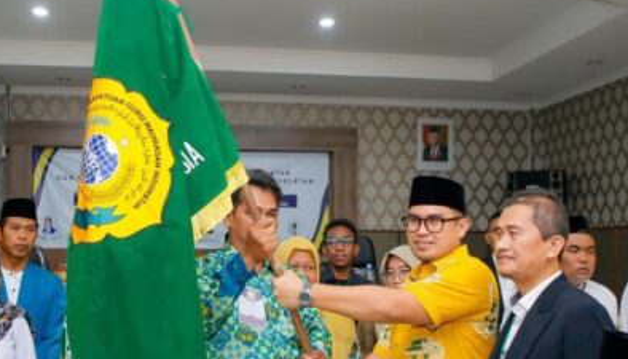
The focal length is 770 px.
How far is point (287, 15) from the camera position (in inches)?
235

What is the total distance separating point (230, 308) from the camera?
2.14 m

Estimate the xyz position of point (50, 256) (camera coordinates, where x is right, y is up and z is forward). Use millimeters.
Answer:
(-2515, -728, 7176)

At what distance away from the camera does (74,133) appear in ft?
24.0

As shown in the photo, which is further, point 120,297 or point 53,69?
point 53,69

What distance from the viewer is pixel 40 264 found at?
14.3 feet

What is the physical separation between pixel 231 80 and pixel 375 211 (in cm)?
198

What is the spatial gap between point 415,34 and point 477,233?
2623 millimetres

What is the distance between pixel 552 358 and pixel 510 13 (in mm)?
4456

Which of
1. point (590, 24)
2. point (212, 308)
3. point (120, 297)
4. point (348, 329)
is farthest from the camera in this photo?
point (590, 24)

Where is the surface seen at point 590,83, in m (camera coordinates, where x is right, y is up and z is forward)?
(2.57, 0.89, 7.38)

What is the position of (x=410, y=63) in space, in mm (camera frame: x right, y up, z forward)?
(873, 1059, 7126)

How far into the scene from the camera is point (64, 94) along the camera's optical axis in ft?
24.3

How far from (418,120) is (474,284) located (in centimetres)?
586

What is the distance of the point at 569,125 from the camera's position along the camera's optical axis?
7.75 m

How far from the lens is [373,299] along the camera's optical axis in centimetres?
213

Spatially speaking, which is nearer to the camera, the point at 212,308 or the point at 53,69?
the point at 212,308

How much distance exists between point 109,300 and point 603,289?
3.62 m

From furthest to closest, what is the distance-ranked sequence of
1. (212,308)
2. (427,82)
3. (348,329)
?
(427,82) → (348,329) → (212,308)

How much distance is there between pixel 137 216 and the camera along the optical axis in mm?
1797

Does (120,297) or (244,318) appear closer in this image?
(120,297)

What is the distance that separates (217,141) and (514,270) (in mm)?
889

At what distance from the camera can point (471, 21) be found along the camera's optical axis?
20.3 feet
